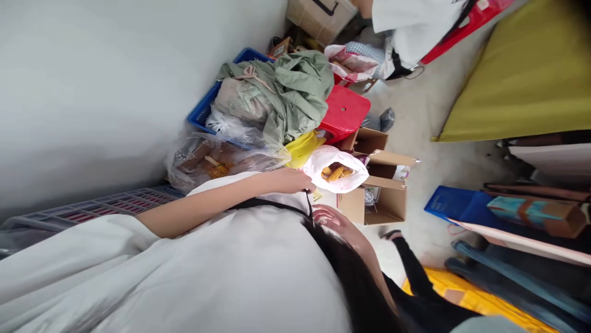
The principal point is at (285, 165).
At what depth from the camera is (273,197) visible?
31.1cm

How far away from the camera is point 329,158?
74.1 cm

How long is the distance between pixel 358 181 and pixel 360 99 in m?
0.645

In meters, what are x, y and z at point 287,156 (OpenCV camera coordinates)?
(0.010, -0.074, 0.855)

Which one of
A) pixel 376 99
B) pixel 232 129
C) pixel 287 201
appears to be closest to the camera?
pixel 287 201

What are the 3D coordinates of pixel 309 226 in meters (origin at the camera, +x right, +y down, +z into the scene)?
(0.041, 0.135, 0.245)

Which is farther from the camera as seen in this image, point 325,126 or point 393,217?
point 393,217

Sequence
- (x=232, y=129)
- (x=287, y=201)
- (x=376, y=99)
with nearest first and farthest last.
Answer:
(x=287, y=201), (x=232, y=129), (x=376, y=99)

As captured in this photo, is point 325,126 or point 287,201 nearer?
point 287,201

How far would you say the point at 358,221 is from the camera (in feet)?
3.691

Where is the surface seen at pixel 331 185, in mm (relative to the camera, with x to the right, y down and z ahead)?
(270, 152, 862)

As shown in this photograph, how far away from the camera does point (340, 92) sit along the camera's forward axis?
816mm

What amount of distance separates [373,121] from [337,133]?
0.596 m

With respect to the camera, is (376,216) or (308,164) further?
(376,216)

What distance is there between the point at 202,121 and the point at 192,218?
0.917 meters

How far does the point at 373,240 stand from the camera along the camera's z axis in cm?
160.5

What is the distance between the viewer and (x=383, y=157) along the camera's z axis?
114.5 centimetres

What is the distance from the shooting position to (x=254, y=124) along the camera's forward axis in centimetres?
87.8

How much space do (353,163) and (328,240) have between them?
763mm

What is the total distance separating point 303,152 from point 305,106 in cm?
34.8

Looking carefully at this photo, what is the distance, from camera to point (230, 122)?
0.801m

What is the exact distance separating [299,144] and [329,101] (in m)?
0.350

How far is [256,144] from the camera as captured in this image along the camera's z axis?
2.580ft
